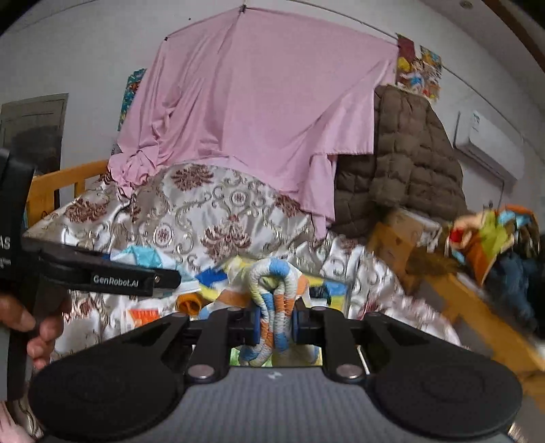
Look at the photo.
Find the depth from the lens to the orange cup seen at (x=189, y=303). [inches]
19.8
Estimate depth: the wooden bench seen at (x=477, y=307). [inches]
15.5
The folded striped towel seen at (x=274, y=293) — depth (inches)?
4.6
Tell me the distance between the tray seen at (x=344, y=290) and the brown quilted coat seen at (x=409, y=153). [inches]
20.6
